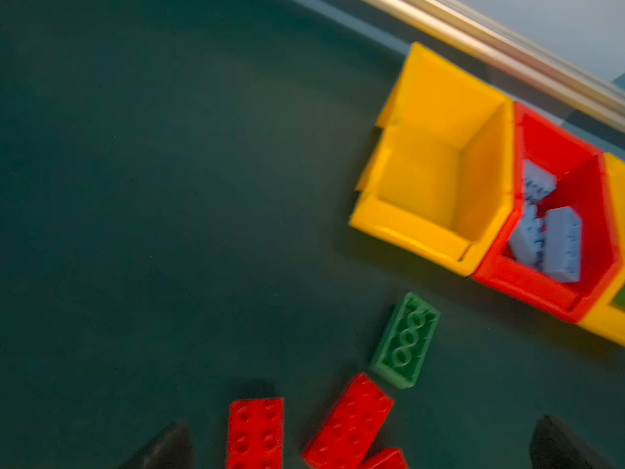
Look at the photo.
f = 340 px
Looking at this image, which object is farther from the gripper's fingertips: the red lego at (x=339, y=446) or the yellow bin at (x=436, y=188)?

the yellow bin

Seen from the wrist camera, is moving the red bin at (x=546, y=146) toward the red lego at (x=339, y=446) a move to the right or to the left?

left

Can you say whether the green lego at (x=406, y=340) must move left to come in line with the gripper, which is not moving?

yes

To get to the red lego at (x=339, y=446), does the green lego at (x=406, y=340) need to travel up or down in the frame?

down

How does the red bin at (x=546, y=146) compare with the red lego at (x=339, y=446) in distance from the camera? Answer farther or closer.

farther

